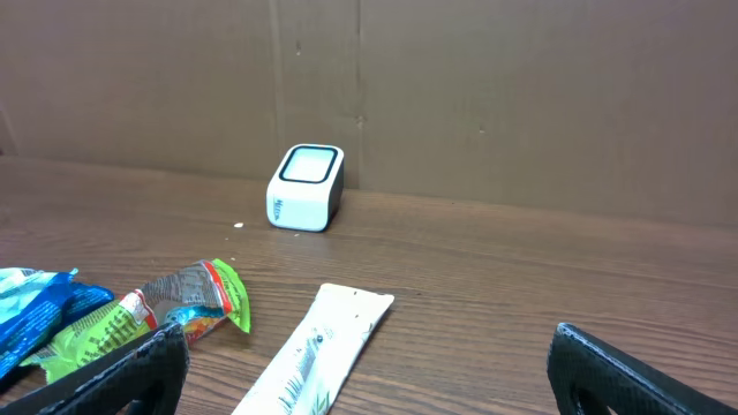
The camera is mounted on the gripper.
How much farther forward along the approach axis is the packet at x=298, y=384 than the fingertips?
10.1 centimetres.
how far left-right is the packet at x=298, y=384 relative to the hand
4.5 centimetres left.
